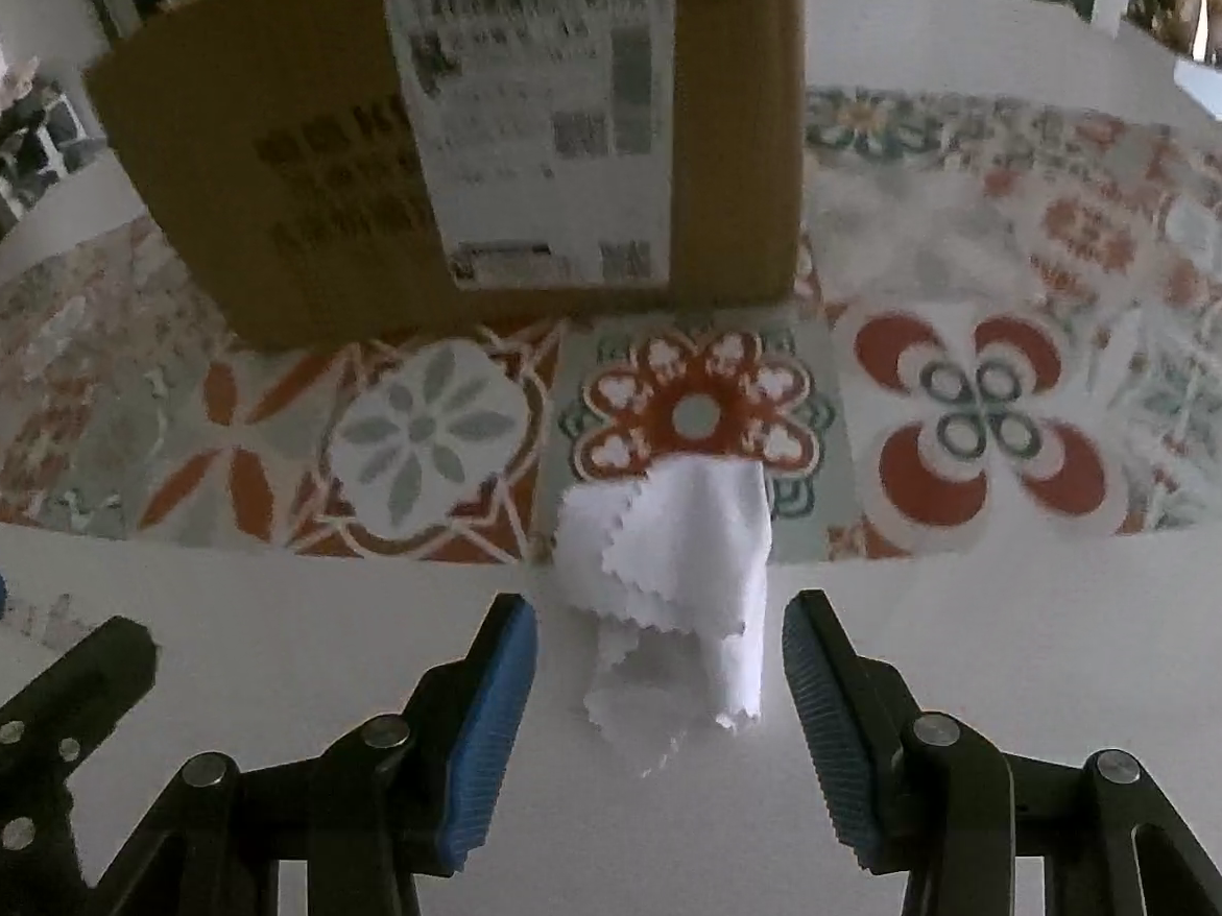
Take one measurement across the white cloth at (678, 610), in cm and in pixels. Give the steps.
Actual span ≈ 6.3 cm
Endpoints: (648, 471), (703, 720)
Span in the image = √((703 - 648)² + (720 - 471)²) = 255 px
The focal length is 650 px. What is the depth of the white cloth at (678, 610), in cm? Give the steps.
Depth = focal length × actual span / span in the image = 650 × 6.3 / 255 = 16.1 cm
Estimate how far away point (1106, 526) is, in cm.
15.7
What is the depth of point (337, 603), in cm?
17.2
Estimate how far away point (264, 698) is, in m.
0.15
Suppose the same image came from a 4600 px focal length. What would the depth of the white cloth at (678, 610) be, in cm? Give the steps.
Depth = focal length × actual span / span in the image = 4600 × 6.3 / 255 = 113.6 cm
